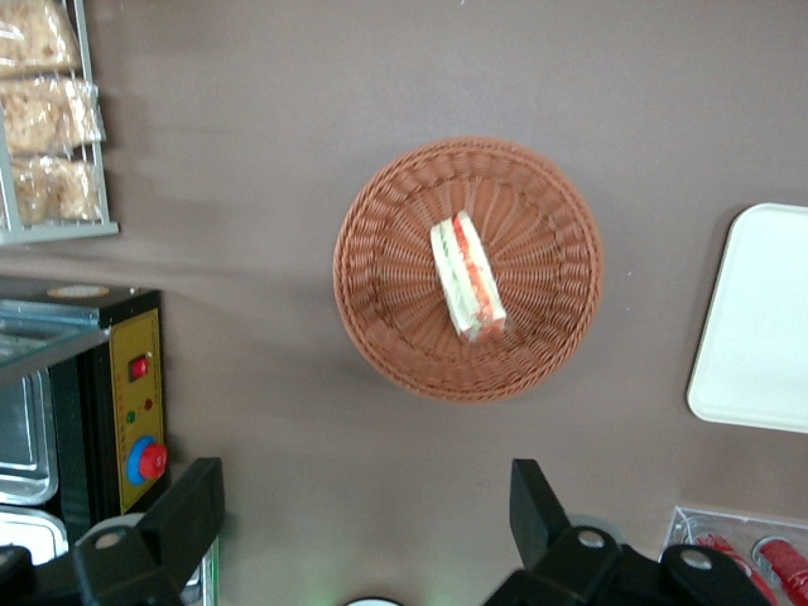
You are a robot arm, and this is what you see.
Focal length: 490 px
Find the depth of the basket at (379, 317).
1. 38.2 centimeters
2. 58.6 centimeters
2. 58.6 centimeters
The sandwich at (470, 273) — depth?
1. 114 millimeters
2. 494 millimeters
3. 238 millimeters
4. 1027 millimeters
2. 494 millimeters
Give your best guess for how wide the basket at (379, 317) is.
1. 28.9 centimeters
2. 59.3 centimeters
1. 28.9 centimeters
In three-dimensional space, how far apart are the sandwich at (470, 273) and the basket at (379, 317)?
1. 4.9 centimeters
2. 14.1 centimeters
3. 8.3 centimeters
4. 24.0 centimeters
2. 14.1 centimeters
